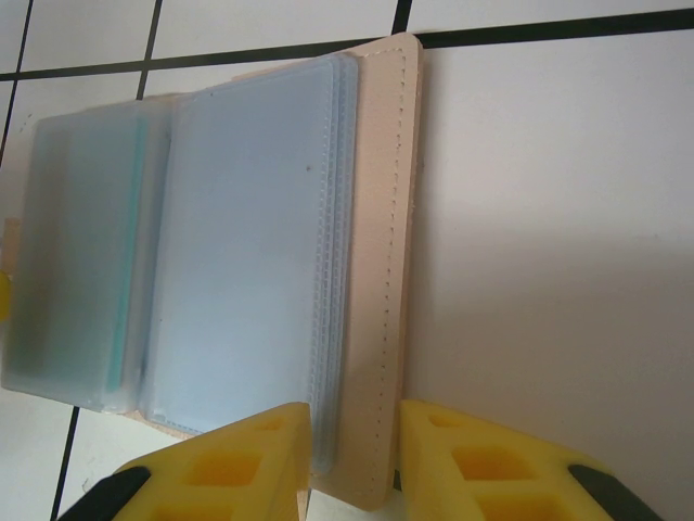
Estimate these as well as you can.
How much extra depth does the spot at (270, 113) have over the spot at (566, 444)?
29 millimetres.

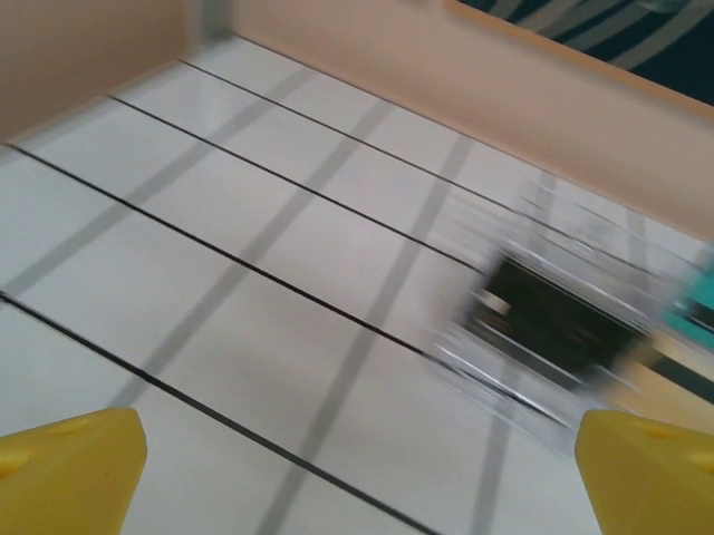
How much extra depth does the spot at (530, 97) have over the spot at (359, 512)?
248 millimetres.

